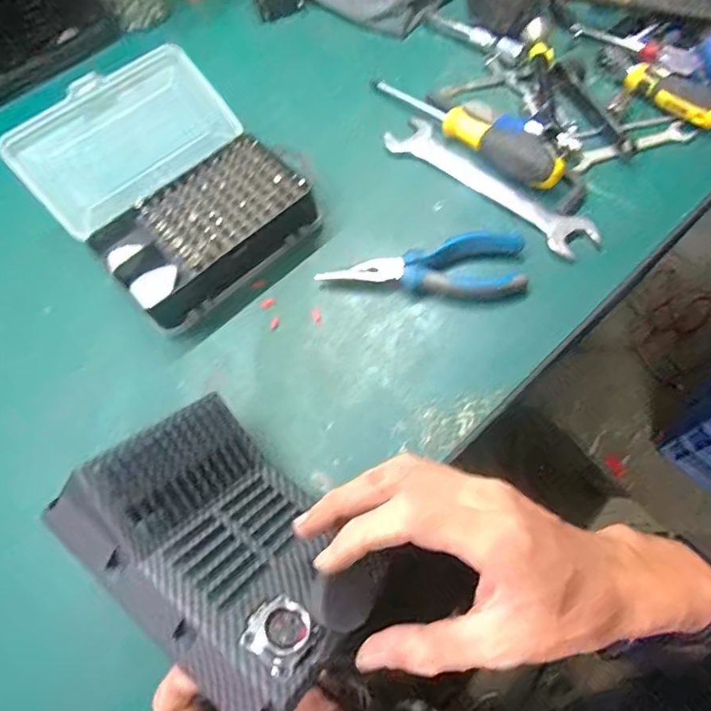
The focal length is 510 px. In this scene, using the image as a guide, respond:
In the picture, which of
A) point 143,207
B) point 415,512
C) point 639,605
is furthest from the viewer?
point 143,207

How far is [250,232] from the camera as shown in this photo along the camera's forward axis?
15.07 inches

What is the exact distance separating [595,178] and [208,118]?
0.33m

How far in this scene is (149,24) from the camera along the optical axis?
1.835 ft

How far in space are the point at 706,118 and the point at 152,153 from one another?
470 millimetres

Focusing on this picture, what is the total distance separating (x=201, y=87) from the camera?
42.6 cm

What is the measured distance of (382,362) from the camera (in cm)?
36.9

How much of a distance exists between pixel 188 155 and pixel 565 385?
39.61 inches

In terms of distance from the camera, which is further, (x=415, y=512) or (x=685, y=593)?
(x=685, y=593)

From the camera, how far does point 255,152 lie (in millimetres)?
408

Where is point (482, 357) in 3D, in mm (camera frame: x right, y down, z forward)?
(94, 1, 364)

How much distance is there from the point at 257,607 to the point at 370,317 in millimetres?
207

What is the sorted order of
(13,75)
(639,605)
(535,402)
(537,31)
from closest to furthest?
(639,605)
(537,31)
(13,75)
(535,402)

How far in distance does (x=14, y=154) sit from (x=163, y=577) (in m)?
0.33

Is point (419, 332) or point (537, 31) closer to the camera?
point (419, 332)

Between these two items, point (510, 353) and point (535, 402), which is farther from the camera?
point (535, 402)

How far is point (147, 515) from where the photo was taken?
268 millimetres

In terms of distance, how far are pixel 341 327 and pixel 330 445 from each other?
0.09m

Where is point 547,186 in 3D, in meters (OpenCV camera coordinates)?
(0.158, -0.139, 0.400)

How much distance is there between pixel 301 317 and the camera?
1.294 ft

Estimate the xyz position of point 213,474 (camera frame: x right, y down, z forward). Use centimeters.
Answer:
(-8.0, 6.8, 29.8)

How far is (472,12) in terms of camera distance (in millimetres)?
477

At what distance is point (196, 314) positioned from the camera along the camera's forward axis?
387mm
